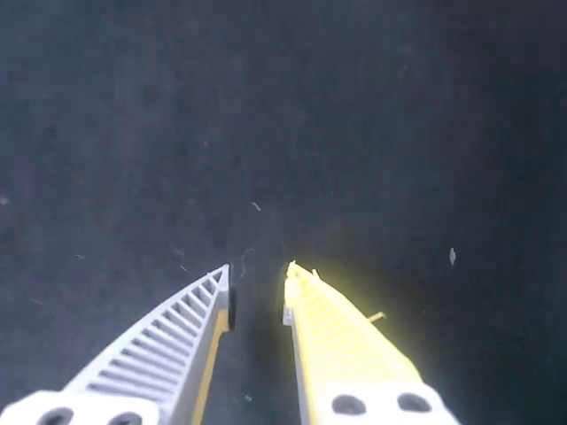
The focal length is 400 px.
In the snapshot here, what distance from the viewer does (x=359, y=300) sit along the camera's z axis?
145 mm

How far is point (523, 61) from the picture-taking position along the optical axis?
0.506 feet

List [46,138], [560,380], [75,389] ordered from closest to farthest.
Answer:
[75,389] → [560,380] → [46,138]

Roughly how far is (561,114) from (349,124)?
78 millimetres

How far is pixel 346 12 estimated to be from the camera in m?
0.162

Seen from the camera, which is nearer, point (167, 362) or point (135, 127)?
point (167, 362)

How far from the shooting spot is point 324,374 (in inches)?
3.17

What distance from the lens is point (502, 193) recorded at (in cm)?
14.7

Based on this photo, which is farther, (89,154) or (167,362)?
(89,154)

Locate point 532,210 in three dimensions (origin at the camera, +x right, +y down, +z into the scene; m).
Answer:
(0.093, 0.001, 0.146)

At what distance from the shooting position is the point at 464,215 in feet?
0.483

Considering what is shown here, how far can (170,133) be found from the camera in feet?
0.521

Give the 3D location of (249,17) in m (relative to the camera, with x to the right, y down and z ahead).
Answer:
(-0.010, -0.077, 0.165)

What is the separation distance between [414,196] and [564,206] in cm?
5.3

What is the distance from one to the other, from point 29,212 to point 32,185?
11mm

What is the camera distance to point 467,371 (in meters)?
0.139

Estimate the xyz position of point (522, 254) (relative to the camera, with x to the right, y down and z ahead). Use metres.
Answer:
(0.088, 0.017, 0.144)

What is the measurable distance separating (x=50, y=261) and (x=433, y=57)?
16.6cm

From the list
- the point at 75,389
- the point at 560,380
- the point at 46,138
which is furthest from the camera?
the point at 46,138

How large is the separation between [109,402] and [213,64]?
0.130m

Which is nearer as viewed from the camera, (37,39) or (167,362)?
(167,362)

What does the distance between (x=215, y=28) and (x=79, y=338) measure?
13.1cm

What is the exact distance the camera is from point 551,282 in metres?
0.141
